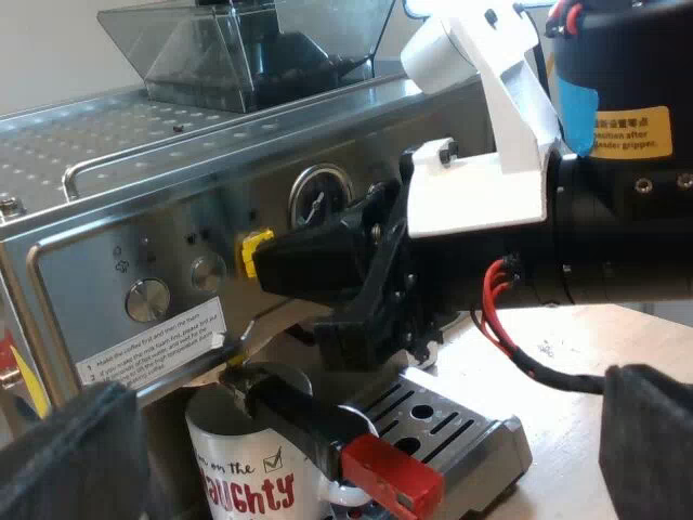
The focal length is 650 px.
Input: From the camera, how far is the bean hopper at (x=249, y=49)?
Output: Roughly 34.7 cm from the viewpoint.
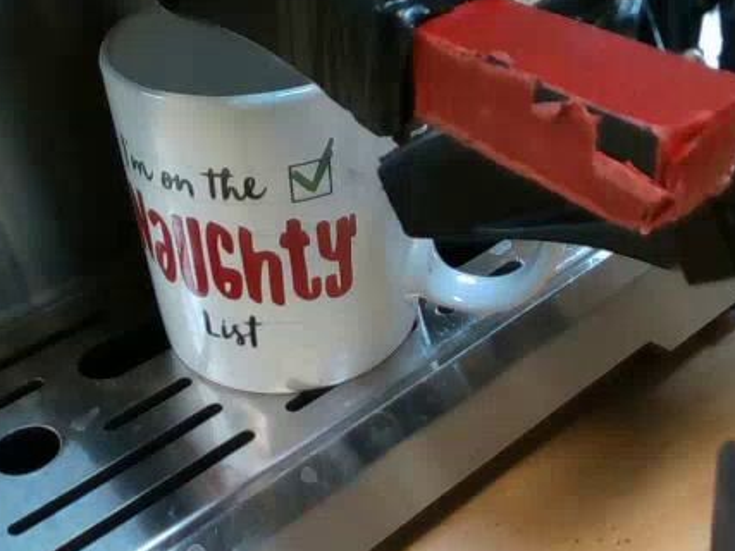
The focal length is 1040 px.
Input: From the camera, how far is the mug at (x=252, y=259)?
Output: Roughly 27.6 cm from the viewpoint.
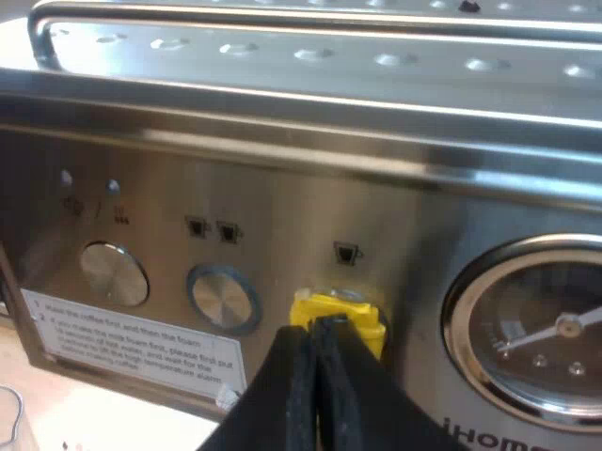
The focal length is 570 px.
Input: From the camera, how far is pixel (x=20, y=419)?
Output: Roughly 44.1 cm from the viewpoint.
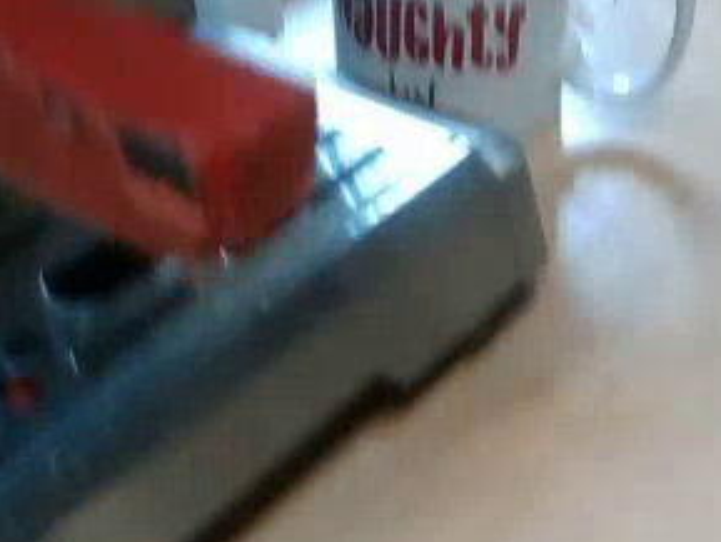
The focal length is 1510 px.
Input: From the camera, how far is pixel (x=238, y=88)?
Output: Roughly 16.4 cm from the viewpoint.
